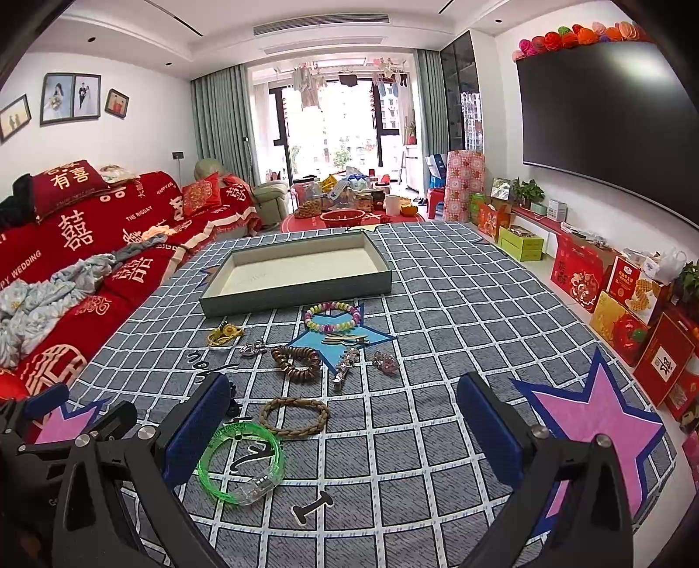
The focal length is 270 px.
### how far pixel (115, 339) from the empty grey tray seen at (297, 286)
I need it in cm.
34.2

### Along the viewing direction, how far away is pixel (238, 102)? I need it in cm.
264.3

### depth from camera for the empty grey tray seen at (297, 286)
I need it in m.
0.367

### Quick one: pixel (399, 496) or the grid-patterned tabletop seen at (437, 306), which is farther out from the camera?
grid-patterned tabletop seen at (437, 306)

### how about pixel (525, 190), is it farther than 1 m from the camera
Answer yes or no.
Yes

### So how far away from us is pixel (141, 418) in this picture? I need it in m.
0.209

